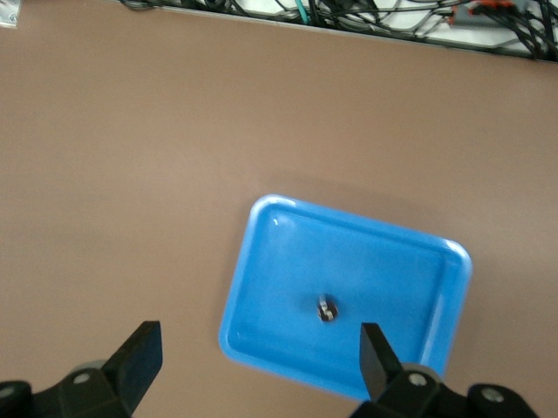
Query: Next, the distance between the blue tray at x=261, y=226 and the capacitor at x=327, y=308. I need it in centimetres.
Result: 15.9cm
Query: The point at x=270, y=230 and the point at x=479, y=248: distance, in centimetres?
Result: 32.6cm
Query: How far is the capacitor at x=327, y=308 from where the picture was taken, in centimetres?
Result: 49.6cm
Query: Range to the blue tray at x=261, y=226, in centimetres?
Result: 53.3cm
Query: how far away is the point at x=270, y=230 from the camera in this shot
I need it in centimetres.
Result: 54.4cm
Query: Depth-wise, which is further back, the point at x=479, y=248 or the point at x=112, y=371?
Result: The point at x=479, y=248
